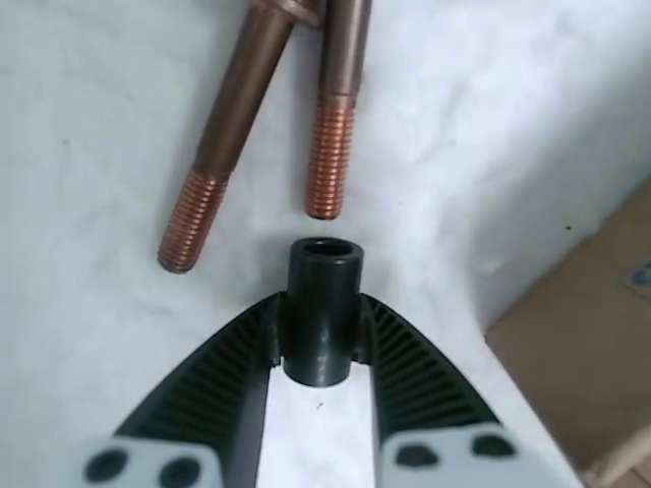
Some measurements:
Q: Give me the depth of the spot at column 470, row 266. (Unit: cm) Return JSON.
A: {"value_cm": 12.2}
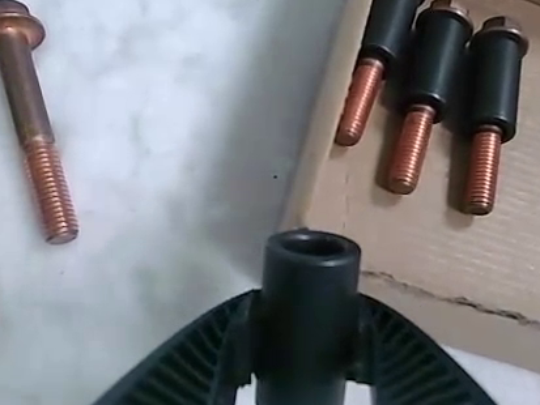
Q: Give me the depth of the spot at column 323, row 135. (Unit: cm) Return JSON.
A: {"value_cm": 14.2}
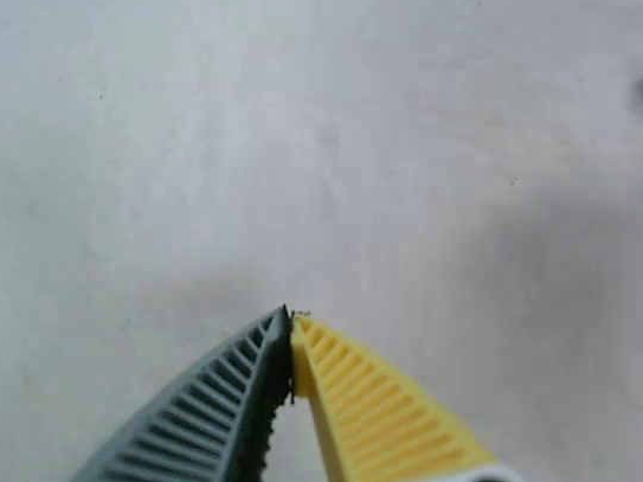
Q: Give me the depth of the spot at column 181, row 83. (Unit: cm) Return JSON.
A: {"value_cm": 20.3}
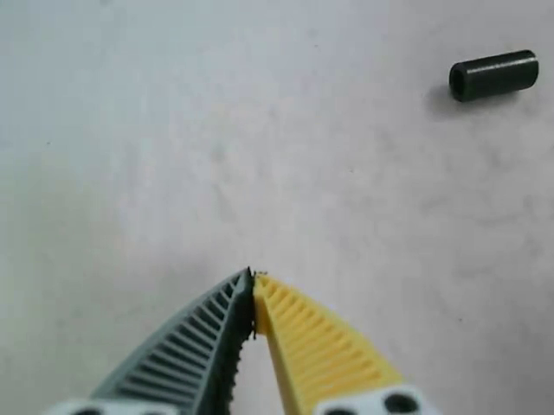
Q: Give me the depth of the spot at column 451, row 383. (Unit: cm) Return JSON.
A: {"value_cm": 14.7}
